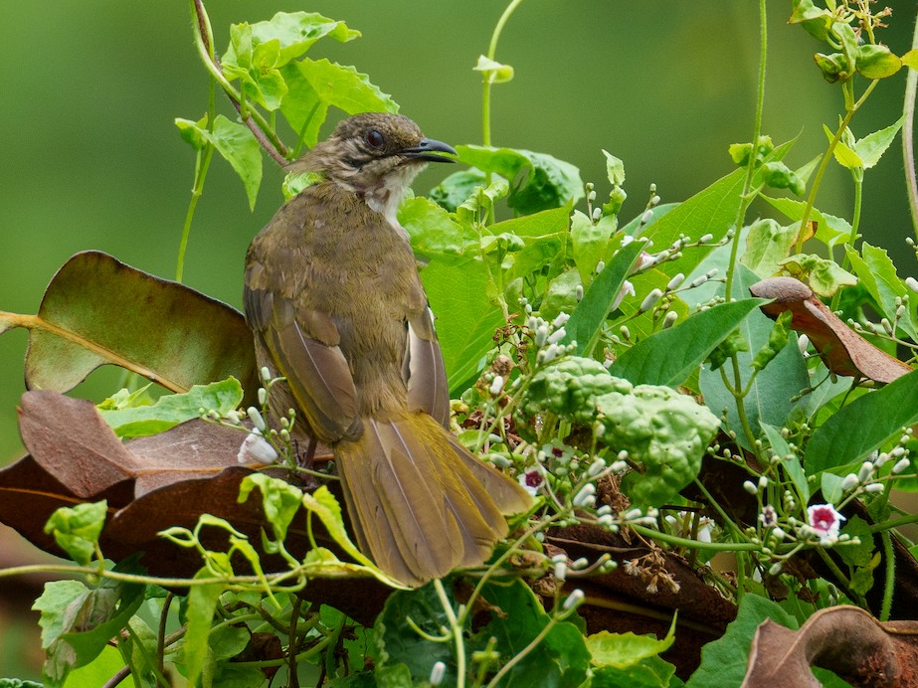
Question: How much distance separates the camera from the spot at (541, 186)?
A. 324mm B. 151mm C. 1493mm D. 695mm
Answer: D

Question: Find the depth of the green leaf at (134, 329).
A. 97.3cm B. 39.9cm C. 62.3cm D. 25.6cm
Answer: C

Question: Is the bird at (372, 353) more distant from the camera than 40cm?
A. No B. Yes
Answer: B

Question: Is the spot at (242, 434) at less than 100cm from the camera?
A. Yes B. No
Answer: A

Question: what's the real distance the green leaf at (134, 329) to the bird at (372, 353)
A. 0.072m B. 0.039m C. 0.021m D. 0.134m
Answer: D

